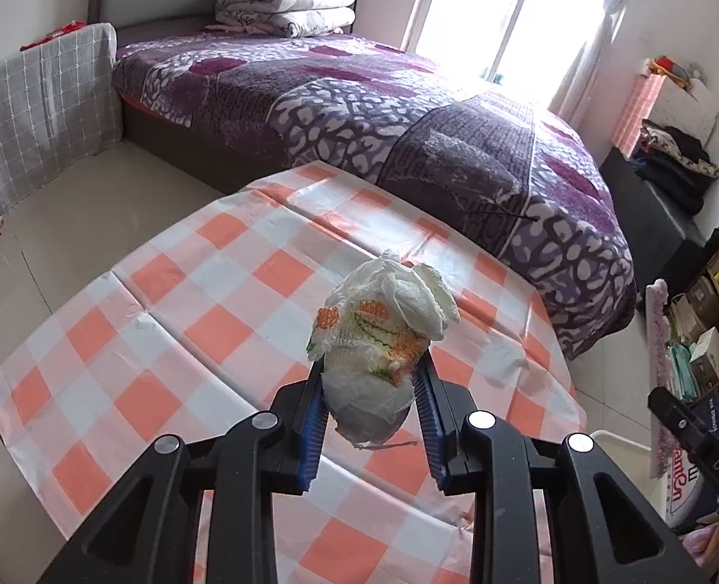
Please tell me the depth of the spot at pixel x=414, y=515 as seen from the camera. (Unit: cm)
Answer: 24.6 centimetres
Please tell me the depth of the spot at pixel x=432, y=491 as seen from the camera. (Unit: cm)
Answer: 26.4 centimetres
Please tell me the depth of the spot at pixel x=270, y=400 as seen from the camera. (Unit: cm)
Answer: 29.3 centimetres
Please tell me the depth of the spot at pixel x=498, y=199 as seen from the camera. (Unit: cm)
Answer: 52.2 centimetres
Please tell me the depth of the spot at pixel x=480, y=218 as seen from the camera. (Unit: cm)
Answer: 53.9 centimetres
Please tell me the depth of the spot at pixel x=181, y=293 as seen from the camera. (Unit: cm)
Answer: 34.1 centimetres
